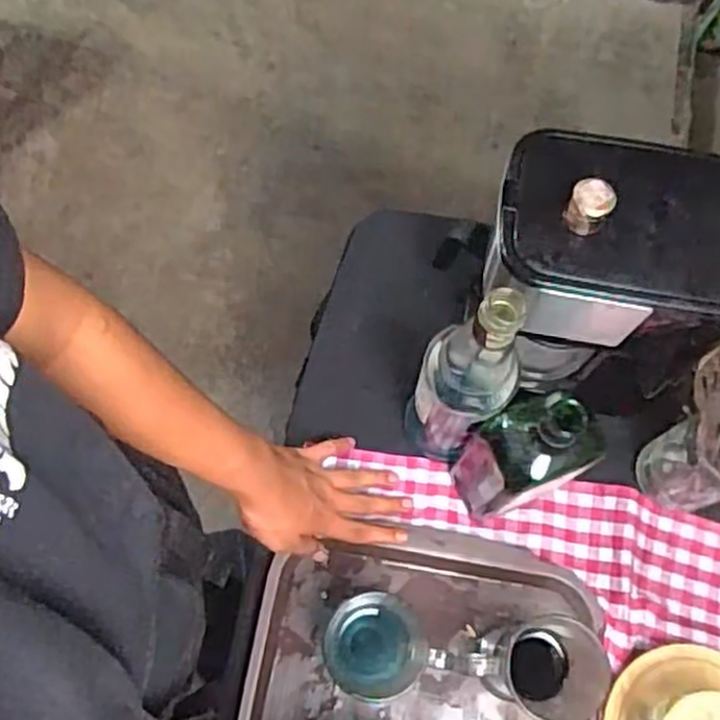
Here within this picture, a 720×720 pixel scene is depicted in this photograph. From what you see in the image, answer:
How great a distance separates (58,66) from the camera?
1710 mm

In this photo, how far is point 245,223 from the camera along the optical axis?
165.6 centimetres

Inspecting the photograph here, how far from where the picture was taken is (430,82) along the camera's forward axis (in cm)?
186.2

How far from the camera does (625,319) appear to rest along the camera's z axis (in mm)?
574

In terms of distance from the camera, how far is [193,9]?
1.80 metres

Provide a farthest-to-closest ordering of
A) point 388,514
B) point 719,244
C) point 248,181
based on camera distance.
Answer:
point 248,181
point 388,514
point 719,244

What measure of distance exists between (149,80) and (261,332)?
657 mm

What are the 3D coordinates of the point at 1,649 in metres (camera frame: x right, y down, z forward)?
(-0.135, 0.109, 0.290)

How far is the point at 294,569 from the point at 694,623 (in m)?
0.37

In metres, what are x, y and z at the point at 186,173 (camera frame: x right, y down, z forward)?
(-0.375, -0.402, 1.665)

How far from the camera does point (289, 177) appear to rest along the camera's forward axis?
1.74 metres

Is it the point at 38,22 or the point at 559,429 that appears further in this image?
the point at 38,22

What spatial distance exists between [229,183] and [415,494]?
1113 mm

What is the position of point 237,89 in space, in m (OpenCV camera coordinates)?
(-0.283, -0.624, 1.780)

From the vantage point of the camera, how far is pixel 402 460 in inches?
29.77

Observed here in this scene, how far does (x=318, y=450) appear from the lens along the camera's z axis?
725 millimetres

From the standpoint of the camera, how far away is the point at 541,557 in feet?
2.40

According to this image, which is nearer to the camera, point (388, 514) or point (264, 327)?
point (388, 514)

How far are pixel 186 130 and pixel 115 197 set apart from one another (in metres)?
0.21

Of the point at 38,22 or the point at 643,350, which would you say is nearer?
the point at 643,350

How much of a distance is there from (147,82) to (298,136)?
35.6 cm

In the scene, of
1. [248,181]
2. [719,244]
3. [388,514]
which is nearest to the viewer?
[719,244]

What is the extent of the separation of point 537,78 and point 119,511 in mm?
1828
